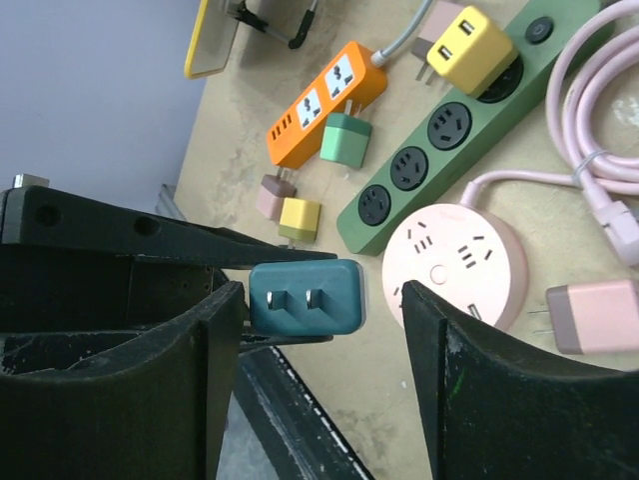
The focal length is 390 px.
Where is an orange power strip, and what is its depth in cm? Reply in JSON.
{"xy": [351, 77], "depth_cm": 37.2}
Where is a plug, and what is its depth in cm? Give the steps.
Position in the image: (301, 299)
Edges: (250, 301), (365, 295)
Size in the image = √((365 - 250)² + (301 - 295)²) = 115 px
Actual size ≈ 4.1 cm
Depth = focal length × actual size / size in the image = 390 × 4.1 / 115 = 13.9 cm
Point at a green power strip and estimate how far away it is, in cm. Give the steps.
Position in the image: (464, 127)
Edges: (444, 98), (495, 144)
Size in the image = √((495 - 444)² + (144 - 98)²) = 69 px
Actual size ≈ 5.2 cm
Depth = focal length × actual size / size in the image = 390 × 5.2 / 69 = 29.4 cm
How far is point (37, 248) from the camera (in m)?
0.136
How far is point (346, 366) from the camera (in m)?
0.399
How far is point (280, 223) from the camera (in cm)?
49.8
